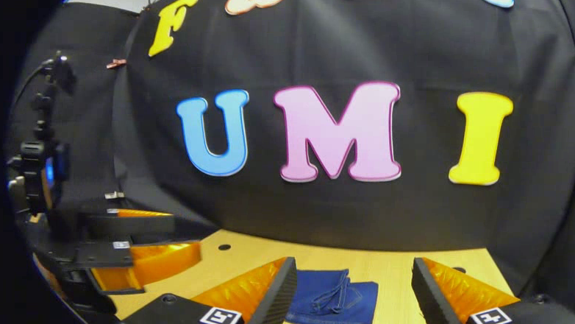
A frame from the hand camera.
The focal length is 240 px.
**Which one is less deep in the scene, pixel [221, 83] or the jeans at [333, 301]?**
the jeans at [333, 301]

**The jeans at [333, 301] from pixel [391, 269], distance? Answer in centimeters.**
~24.6 centimeters

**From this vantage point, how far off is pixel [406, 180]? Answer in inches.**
~23.7 inches

